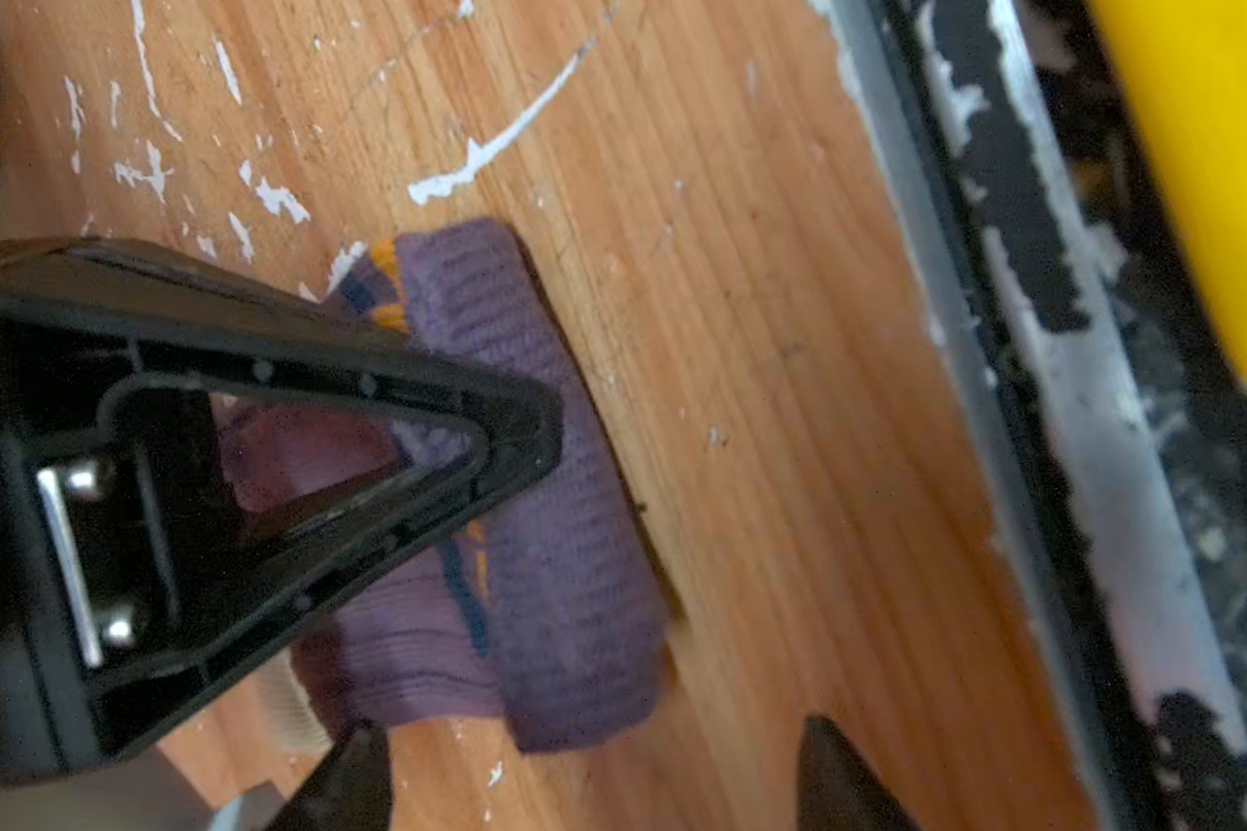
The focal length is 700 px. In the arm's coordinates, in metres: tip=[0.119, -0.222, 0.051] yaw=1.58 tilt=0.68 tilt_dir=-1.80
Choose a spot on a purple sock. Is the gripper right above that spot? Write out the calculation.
Purple sock: at (542, 511)
Where the gripper would land: (718, 599)
Offset right in the image ≈ -0.027 m
Offset up in the image ≈ 0.015 m
Image right, in the arm's axes = (cos(yaw), sin(yaw)) = (cos(1.58), sin(1.58)) = (-0.009, 1.000)
Image up, in the arm's axes = (-sin(yaw), cos(yaw)) = (-1.000, -0.009)
Move = offset right × image right + offset up × image up = -0.027 × (-0.009, 1.000) + 0.015 × (-1.000, -0.009) = (-0.015, -0.027) m
Target = tip + move = (0.119, -0.222) + (-0.015, -0.027) = (0.104, -0.249) m
Length of the move = √((-0.015)² + (-0.027)²) = 0.031 m
Lined up (within 0.02 m)? 0.031 ≥ 0.02, so no
